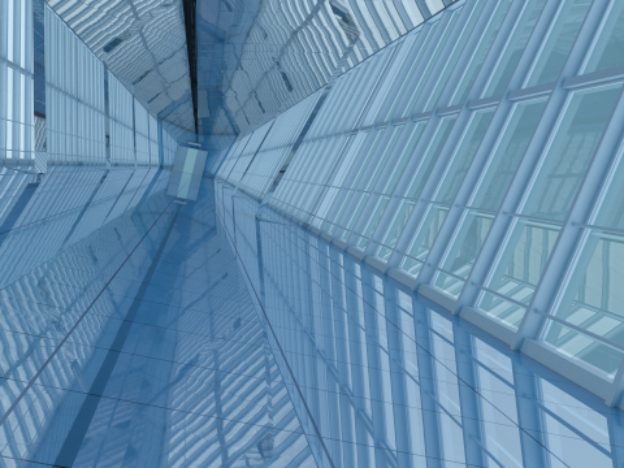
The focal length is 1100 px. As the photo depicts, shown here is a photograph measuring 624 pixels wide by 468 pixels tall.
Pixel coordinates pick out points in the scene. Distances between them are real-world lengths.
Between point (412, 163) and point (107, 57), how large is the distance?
101 ft

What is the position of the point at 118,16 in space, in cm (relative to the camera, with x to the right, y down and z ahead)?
(-498, -528, 2845)

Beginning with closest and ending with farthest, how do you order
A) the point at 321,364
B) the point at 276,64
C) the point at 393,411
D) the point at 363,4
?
the point at 393,411
the point at 321,364
the point at 363,4
the point at 276,64

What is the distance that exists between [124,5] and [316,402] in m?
21.6

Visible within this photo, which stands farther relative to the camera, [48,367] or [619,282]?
[619,282]

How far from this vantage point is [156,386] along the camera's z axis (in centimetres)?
466

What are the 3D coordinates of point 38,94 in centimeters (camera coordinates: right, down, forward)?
(-602, -297, 2520)

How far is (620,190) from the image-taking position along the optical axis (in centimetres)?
2792

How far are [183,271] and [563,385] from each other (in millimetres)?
3451

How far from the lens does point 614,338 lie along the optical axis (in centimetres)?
2837

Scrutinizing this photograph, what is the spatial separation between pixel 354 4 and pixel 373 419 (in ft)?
52.9

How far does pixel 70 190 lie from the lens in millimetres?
19904

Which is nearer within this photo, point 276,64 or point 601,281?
point 601,281

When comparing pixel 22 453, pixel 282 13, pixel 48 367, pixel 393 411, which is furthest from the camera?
pixel 282 13

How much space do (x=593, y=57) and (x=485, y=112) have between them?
13.5ft

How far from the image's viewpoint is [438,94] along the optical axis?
29312 mm

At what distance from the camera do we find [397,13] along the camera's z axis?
2153 centimetres

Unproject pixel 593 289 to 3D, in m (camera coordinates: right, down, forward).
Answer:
(6.47, 1.24, 27.13)

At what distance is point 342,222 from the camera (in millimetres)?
20711

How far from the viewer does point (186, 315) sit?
689cm

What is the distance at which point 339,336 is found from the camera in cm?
741

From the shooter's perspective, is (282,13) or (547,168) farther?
(547,168)

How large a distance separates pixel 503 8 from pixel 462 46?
1.55 meters
